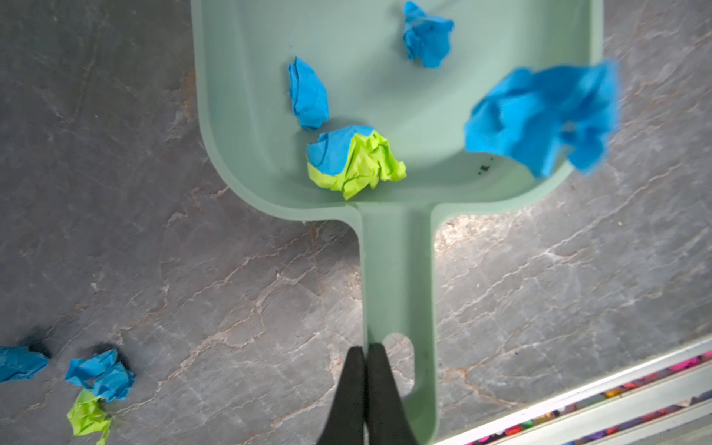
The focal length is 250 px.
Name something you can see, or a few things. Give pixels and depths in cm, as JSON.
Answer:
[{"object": "dustpan", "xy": [270, 115], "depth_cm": 11.9}, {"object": "paper scraps", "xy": [356, 160], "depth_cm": 10.7}]

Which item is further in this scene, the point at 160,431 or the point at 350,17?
the point at 160,431

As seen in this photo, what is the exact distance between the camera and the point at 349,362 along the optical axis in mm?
84

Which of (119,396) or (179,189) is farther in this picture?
(119,396)

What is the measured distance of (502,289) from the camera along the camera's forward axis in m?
0.141

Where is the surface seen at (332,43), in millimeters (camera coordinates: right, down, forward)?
(-13, -75, 114)

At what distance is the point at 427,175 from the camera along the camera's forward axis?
123 millimetres

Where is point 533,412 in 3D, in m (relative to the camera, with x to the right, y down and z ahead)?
(0.116, 0.121, 0.167)

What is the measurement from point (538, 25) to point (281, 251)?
157mm

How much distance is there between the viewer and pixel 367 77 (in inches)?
4.59

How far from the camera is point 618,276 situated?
5.41 inches

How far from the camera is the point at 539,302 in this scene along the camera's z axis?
0.468 feet

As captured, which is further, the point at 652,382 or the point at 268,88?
the point at 652,382

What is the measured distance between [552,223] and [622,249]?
0.138 feet

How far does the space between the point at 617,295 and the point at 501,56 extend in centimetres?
13.8

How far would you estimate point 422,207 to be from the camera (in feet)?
0.303

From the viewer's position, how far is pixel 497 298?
143mm

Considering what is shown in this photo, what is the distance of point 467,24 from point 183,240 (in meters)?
0.176
